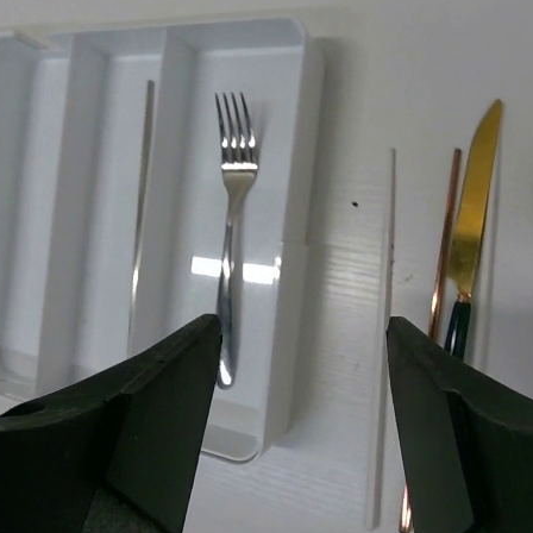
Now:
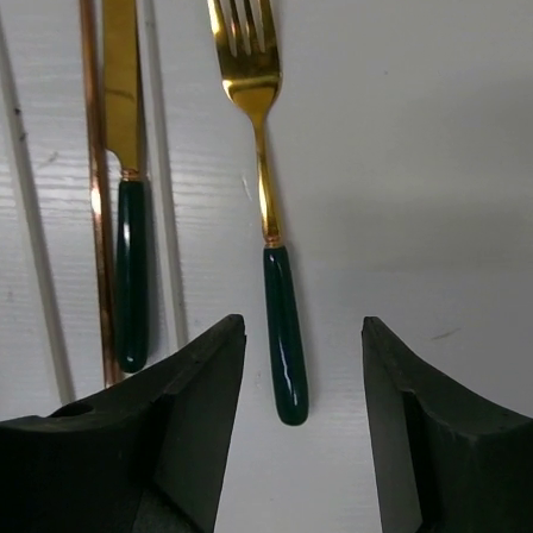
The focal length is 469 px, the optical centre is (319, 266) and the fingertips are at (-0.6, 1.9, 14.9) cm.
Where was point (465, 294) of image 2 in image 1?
out of view
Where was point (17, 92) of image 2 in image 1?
[394, 234]
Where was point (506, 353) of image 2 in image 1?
out of view
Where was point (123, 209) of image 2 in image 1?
[454, 321]
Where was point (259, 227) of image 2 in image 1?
out of view
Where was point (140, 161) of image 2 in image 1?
[473, 290]
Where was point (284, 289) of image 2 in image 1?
out of view
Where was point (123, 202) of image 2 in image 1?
[454, 316]
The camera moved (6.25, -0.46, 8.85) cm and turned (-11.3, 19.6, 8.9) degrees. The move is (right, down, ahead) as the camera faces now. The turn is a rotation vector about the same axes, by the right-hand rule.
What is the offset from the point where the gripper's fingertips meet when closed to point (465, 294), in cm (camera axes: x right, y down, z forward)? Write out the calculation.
Same point in image 1: out of view, so can't triangulate
Depth: about 20.5 cm
Right of the camera = (x - centre x) * depth / focal length = (465 - 319) * 20.5 / 469 = 6.4 cm
Down from the camera = (y - centre y) * depth / focal length = (294 - 266) * 20.5 / 469 = 1.2 cm
From the fingertips = (right, down, depth) - fingertips = (6.4, 1.2, 20.5) - (-0.6, 1.9, 14.9) = (7.0, -0.7, 5.6) cm
If I closed now, would that point be between the fingertips? no
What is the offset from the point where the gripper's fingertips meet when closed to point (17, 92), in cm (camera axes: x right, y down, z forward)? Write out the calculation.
Same point in image 1: (394, 234)
Lens distortion: small
Without the rotation = (394, 234) rotated by (11.3, -19.6, -8.9) degrees = (218, 139)
Shift in x = 218 - 17 = 201 px
Pixels from centre = 218 - 319 = -101 px
Depth = (focal length * move right - pixels from centre * move ahead) / shift = (469 * 6.25 - (-101) * 8.85) / 201 = (2931.25 - (-893.85)) / 201 = 3825.1 / 201 = 19.0 cm
Right of the camera: about -12.5 cm
Down from the camera: about -7.2 cm
From the fingertips = (right, down, depth) - fingertips = (-12.5, -7.2, 19.0) - (-0.6, 1.9, 14.9) = (-11.9, -9.1, 4.1) cm
If I closed now, would that point be between the fingertips? no
